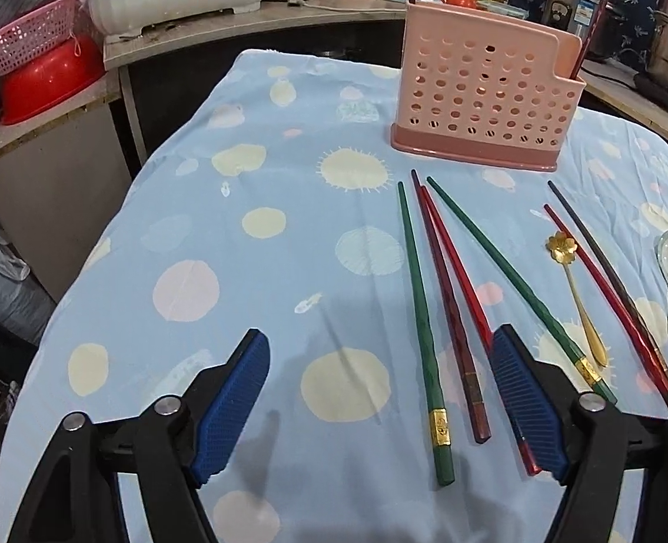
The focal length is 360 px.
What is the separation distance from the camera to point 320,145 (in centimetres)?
34.1

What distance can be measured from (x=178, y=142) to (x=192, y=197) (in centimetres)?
10.3

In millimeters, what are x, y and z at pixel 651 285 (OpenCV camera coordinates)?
(269, 21, 222)

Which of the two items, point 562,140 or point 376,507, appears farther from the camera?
point 562,140

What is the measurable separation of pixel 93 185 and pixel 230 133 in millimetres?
438

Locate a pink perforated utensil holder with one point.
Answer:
(481, 101)

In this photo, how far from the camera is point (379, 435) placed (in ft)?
0.546

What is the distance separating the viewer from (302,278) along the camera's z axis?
0.767 feet

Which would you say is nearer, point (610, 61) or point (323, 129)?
point (323, 129)

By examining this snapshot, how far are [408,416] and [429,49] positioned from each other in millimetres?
284

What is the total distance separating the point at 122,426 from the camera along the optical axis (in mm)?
74

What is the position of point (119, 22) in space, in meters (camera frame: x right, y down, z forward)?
(-0.416, -0.432, 0.462)

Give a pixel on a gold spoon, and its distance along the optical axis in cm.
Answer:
(595, 343), 19.3 cm

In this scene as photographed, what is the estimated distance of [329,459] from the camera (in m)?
0.158

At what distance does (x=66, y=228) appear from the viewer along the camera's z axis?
59.9cm

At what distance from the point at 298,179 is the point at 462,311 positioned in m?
0.175

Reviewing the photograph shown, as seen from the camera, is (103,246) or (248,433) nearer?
(248,433)

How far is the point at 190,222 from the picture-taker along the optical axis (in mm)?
263

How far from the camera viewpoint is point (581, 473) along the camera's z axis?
0.049 m
